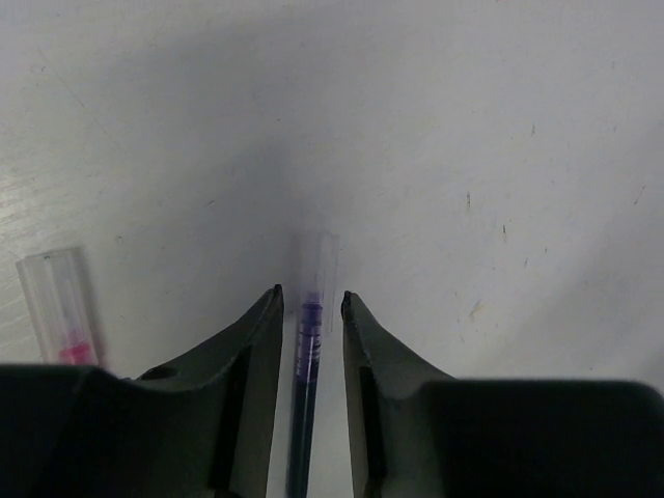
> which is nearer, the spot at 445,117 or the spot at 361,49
The spot at 361,49, I think.
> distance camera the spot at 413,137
That's 7.3 inches.
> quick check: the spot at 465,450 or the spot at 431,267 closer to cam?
Looks like the spot at 465,450.
